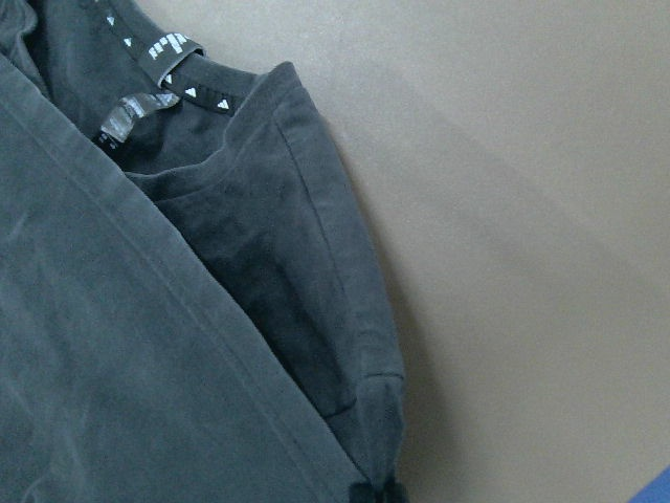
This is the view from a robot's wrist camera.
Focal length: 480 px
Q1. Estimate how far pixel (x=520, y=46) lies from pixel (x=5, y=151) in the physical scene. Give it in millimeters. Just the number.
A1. 269

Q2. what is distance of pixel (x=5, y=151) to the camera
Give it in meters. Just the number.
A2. 0.260

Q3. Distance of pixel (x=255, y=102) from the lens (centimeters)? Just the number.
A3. 23.0

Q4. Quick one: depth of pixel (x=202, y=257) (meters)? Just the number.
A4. 0.237

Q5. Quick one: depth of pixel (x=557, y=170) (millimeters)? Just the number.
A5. 215

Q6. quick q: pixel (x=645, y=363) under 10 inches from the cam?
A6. yes

